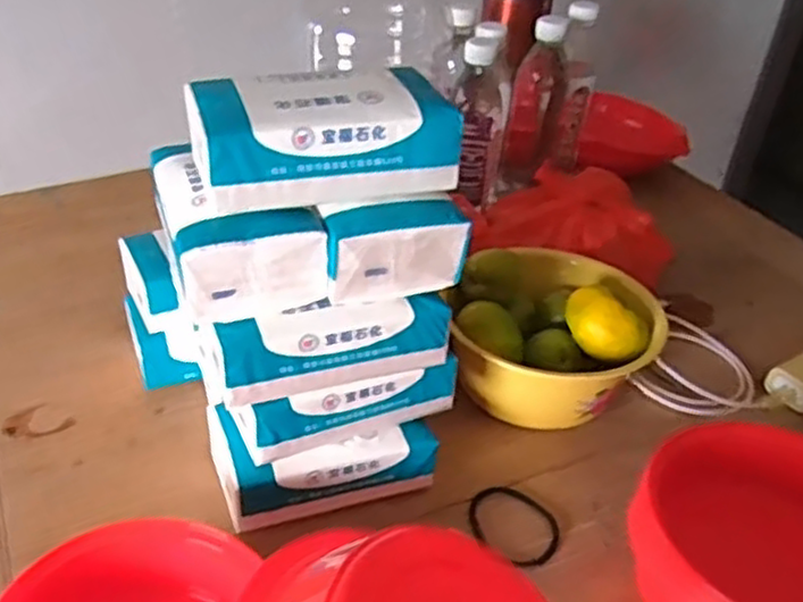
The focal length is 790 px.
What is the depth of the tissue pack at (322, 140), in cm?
49.5
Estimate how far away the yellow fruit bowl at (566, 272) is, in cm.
68.0
